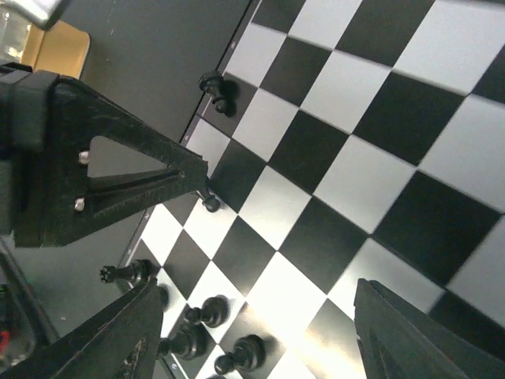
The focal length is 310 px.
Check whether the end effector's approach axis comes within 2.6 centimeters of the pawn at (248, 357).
no

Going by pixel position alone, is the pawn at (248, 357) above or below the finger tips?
below

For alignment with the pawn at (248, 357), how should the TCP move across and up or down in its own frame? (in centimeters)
left: 0.4, down: 6.1

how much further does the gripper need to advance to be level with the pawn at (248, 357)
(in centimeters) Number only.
2.4

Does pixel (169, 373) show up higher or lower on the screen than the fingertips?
lower

